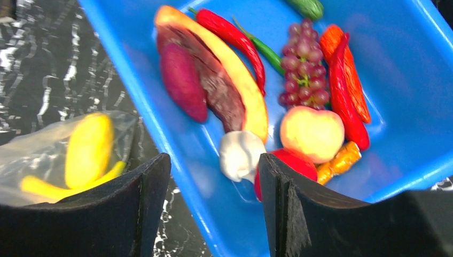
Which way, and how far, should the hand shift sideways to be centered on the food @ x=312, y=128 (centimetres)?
11.2 centimeters right

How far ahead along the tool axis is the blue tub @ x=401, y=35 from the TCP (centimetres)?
15.5 centimeters

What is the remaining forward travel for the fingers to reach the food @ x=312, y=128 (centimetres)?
9.4 centimeters

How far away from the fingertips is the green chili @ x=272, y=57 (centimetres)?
24.0 centimeters

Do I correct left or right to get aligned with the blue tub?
right

